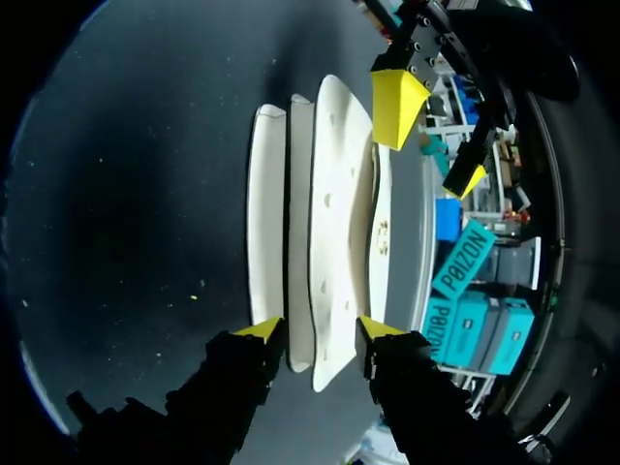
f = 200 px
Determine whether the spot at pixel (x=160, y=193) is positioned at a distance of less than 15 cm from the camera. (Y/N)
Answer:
Y.
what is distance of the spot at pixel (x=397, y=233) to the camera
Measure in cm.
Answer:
35.9
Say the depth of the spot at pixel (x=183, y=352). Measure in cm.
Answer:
9.1
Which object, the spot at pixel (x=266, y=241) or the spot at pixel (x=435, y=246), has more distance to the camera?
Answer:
spot at pixel (x=435, y=246)
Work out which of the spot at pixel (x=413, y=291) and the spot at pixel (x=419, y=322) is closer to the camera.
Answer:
spot at pixel (x=413, y=291)
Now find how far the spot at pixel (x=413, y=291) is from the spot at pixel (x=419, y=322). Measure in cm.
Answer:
47.4
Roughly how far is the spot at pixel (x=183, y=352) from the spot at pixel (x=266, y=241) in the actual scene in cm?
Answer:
9.4
